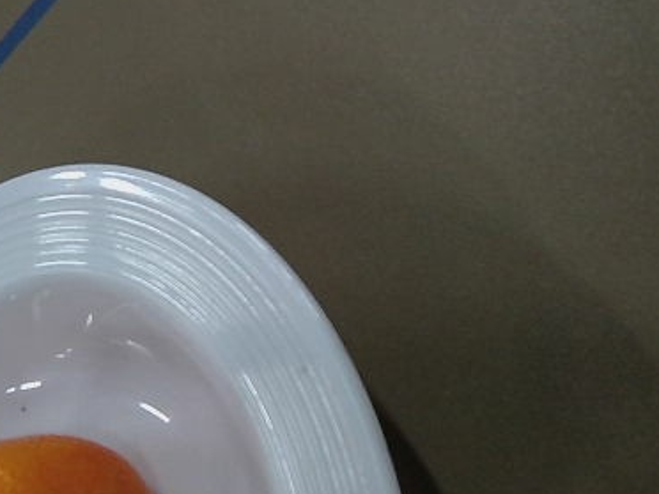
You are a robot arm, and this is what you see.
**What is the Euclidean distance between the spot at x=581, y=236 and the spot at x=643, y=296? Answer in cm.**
That's roughly 1.9cm.

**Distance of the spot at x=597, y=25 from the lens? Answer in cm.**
19.2cm, roughly.

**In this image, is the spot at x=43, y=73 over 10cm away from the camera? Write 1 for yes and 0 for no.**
1

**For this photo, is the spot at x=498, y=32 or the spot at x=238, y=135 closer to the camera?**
The closer one is the spot at x=498, y=32.

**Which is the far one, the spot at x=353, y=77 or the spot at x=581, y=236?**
The spot at x=353, y=77 lies farther out.

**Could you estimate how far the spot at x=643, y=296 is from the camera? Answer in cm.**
Roughly 17.4cm from the viewpoint.

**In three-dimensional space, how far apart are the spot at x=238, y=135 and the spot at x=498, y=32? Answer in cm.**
My estimate is 7.9cm.

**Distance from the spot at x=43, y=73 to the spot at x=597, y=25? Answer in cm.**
About 19.3cm apart.

